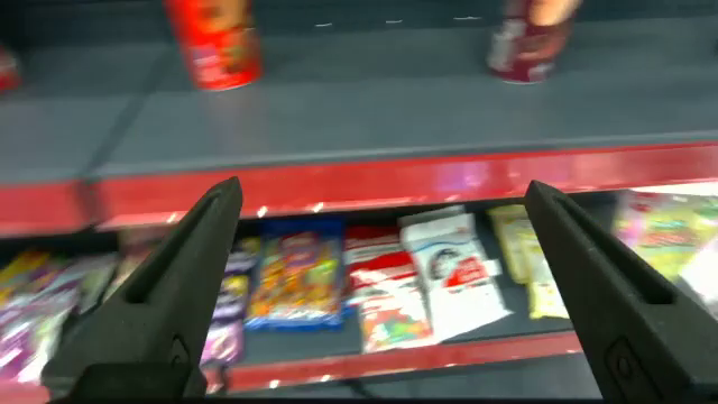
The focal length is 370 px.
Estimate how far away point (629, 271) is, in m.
0.087
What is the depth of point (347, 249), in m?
0.737
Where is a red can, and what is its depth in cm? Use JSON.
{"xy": [532, 37], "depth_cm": 37.1}
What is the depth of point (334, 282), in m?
0.677
